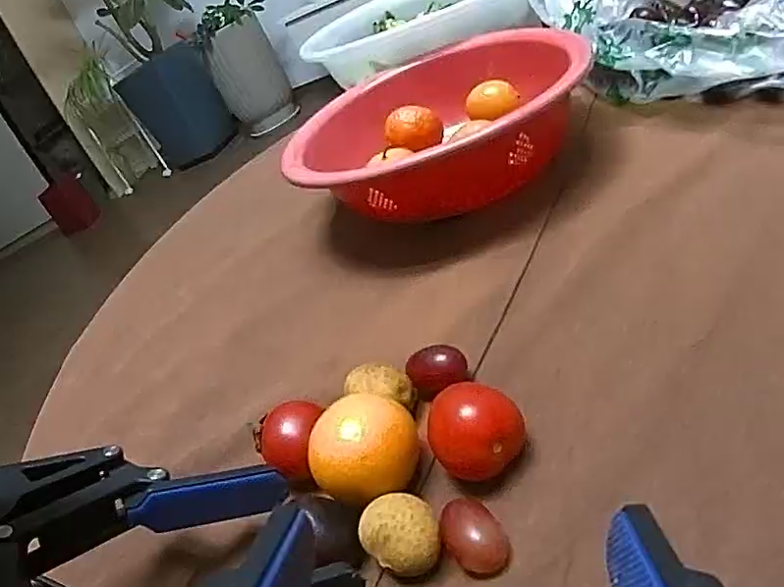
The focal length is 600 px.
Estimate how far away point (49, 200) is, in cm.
262.3
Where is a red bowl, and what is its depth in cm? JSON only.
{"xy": [463, 176], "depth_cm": 28.6}
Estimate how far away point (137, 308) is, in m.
0.42
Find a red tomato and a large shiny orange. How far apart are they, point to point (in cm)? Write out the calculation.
Red tomato: at (474, 424), depth ≈ 18.8 cm
Large shiny orange: at (364, 451), depth ≈ 19.2 cm
Difference in the image plane ≈ 3.6 cm
Depth difference = 19.2 − 18.8 = 0.4 cm
Distance = √(difference in the image plane² + depth difference²) = √(3.6² + 0.4²) = 3.6 cm
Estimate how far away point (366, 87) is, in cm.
39.5
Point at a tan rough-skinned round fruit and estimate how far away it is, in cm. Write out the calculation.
Pixel: (397, 530)
Edges: (399, 493), (399, 576)
Span in pixels = 576 − 493 = 83 px
Actual span ≈ 2.6 cm
Depth = focal length × actual span ÷ span in pixels = 600 × 2.6 ÷ 83 = 18.8 cm
